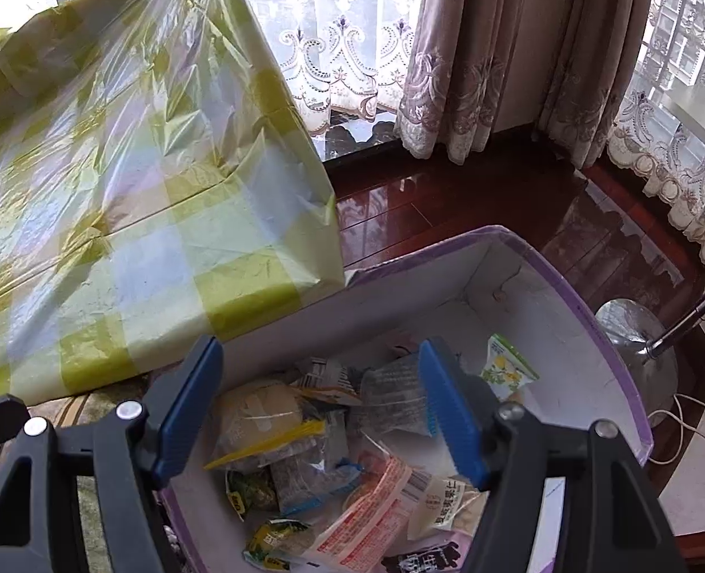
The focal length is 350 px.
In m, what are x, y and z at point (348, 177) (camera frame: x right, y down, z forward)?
(-0.012, -0.382, 1.195)

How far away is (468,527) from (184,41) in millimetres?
541

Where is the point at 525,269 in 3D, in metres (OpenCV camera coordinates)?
(0.150, -0.011, 0.278)

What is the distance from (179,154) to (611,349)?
1.311ft

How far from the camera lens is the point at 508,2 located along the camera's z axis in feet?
2.132

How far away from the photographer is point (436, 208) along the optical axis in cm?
114.5

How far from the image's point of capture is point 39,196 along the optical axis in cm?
24.9

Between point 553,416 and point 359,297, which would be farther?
point 553,416

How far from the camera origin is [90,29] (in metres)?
0.350

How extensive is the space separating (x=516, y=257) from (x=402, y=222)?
0.838m

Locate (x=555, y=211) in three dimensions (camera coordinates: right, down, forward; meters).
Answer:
(0.842, -0.283, 1.250)

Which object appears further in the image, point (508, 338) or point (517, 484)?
point (508, 338)

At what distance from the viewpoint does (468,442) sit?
75mm

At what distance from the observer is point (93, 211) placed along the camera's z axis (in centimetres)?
23.4

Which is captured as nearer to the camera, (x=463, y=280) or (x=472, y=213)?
(x=463, y=280)

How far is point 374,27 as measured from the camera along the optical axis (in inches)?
33.75

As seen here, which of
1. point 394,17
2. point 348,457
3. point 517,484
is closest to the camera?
point 517,484

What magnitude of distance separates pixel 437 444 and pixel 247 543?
18.1 centimetres

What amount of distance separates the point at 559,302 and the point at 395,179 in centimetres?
103.1

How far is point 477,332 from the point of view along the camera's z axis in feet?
1.143

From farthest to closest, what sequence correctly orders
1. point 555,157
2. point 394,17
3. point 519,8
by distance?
point 555,157
point 394,17
point 519,8

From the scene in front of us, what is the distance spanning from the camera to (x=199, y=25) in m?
0.255

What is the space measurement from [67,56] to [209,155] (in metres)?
0.472
